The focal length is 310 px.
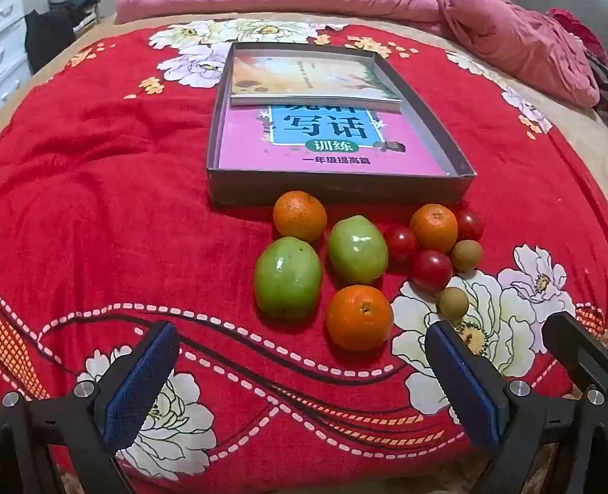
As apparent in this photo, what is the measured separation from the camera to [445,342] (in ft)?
0.313

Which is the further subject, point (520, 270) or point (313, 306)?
point (520, 270)

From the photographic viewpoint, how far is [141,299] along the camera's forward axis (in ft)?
0.589

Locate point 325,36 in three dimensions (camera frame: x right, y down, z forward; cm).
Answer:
(3.9, -37.9, 46.0)

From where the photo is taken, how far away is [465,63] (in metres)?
0.469

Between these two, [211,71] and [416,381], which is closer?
[416,381]

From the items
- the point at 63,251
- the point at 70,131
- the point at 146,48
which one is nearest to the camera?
the point at 63,251

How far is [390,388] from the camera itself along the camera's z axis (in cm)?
17.6

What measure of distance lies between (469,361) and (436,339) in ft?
0.068

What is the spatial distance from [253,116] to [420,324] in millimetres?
255

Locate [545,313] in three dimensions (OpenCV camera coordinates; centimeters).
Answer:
(20.9, 6.0, 20.1)

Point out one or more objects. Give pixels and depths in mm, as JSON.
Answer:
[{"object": "fruits", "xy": [356, 249], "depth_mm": 197}, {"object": "shallow box", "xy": [341, 187], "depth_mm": 226}]

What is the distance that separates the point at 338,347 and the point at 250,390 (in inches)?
2.37

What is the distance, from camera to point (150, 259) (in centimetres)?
19.3

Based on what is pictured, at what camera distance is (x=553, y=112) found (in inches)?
19.04

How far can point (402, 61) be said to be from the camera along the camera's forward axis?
435mm

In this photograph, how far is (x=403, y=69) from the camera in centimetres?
41.9

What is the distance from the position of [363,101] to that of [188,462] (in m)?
0.382
